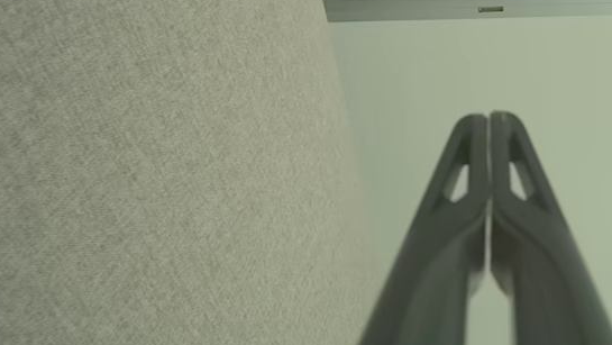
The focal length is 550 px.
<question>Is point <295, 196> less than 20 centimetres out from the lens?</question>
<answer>No</answer>
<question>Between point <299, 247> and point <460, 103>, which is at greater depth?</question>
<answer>point <460, 103></answer>
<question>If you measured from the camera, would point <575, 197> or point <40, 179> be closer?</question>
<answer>point <40, 179></answer>
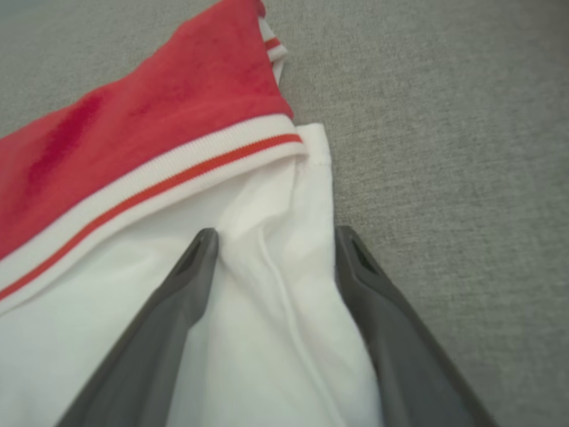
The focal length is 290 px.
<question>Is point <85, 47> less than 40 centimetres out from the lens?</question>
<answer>Yes</answer>
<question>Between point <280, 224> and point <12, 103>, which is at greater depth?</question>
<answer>point <12, 103></answer>
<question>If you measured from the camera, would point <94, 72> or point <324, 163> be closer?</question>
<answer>point <324, 163></answer>
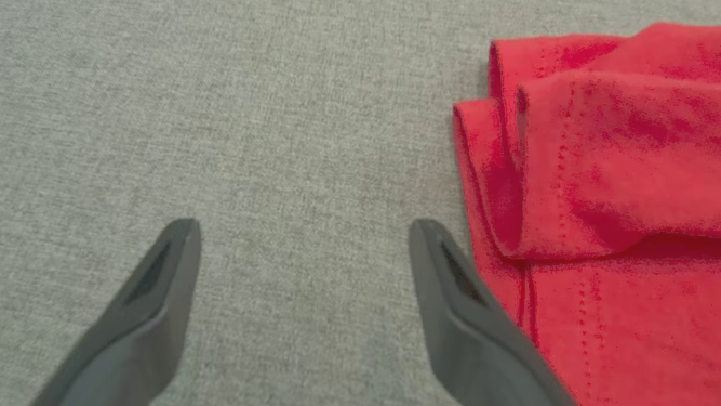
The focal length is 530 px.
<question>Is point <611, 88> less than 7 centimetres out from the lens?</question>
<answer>No</answer>
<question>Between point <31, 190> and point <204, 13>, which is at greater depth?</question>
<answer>point <204, 13></answer>
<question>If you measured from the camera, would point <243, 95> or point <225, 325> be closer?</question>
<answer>point <225, 325></answer>
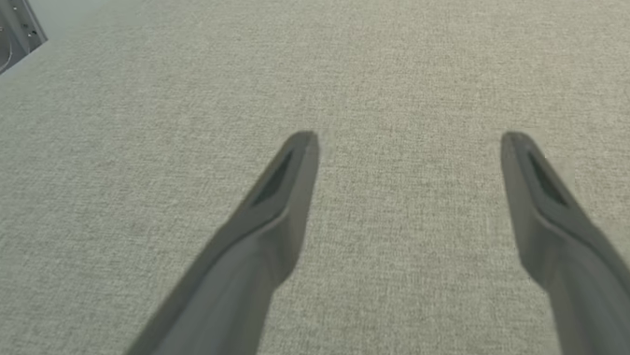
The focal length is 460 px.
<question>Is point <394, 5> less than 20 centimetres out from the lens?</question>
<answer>No</answer>
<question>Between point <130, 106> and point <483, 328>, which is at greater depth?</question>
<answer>point <130, 106></answer>
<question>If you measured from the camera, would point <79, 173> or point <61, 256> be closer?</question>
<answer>point <61, 256></answer>
